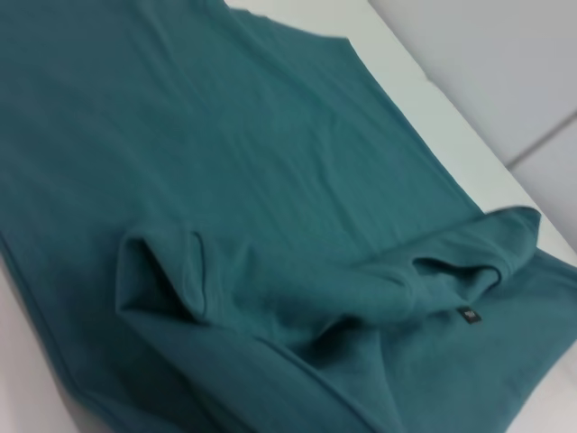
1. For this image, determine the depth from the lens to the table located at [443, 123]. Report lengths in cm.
77.8
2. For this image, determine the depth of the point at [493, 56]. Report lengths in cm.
84.9
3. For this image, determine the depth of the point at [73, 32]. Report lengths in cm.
37.1
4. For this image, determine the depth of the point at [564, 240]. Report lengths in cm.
79.7
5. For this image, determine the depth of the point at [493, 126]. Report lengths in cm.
86.3
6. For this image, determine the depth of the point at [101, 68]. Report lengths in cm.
37.2
